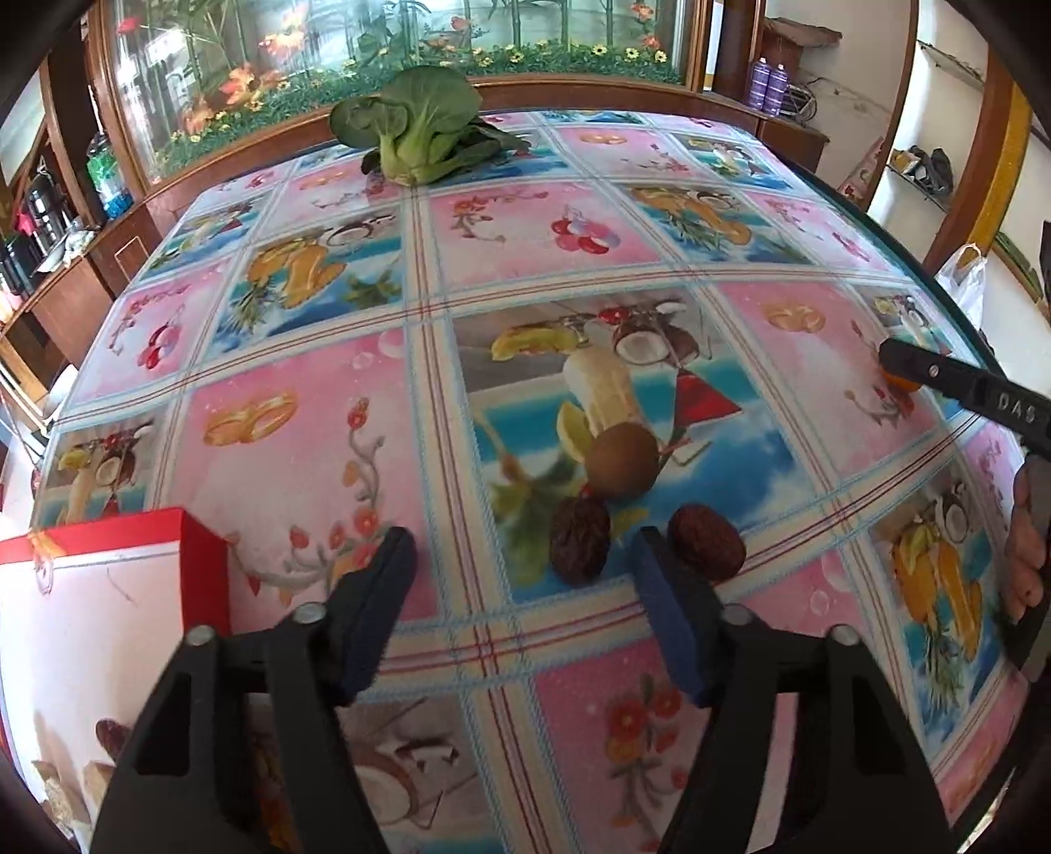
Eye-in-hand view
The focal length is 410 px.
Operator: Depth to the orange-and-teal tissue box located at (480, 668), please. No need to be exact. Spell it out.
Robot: not in this picture
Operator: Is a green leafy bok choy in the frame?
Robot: yes
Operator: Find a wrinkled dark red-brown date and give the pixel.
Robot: (580, 539)
